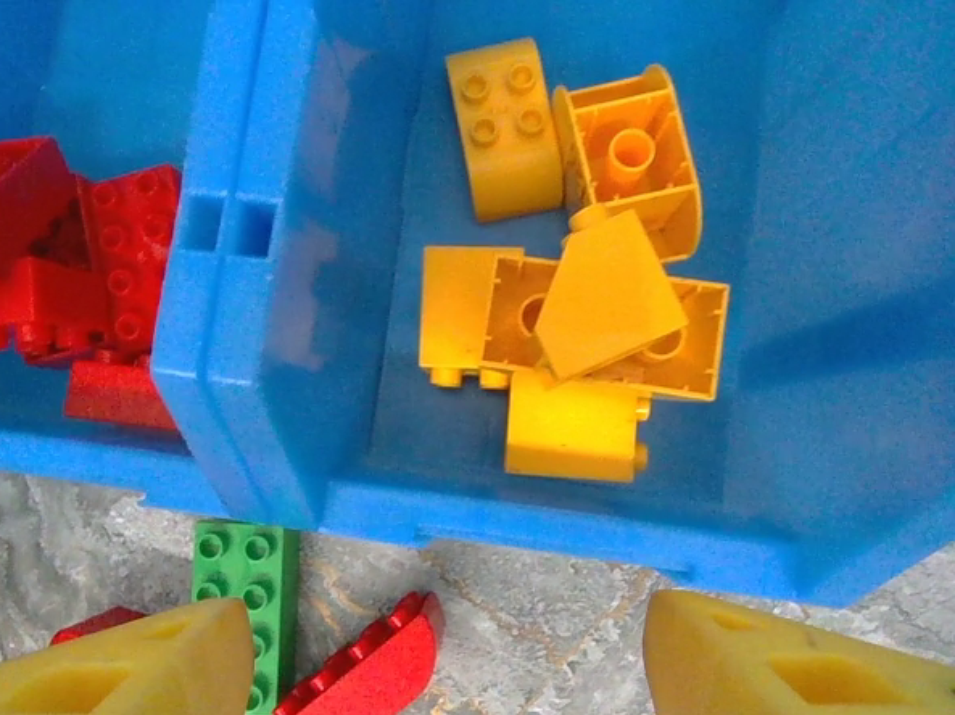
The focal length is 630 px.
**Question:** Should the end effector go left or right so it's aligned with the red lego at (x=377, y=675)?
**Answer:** left

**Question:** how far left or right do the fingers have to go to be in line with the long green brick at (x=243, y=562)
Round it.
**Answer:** 7 cm left

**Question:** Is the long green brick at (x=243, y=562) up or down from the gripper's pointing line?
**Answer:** down

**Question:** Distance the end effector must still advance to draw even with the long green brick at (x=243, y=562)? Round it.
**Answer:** about 10 cm

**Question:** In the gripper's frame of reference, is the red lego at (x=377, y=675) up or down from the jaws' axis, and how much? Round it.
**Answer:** 9 cm down

